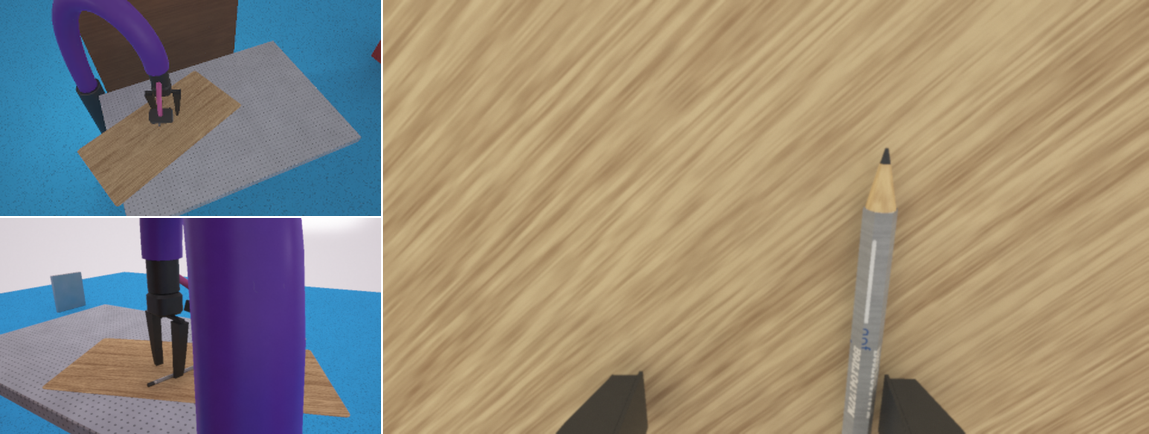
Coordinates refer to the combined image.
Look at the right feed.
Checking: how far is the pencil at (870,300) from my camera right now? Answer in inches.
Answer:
3.9 in
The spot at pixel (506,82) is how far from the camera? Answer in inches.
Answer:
3.7 in
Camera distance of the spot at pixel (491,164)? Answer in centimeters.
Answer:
9.8 cm
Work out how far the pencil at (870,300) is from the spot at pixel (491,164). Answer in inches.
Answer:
3.4 in
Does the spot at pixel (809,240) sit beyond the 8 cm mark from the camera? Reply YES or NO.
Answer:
YES
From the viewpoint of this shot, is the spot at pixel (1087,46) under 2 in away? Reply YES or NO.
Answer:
NO
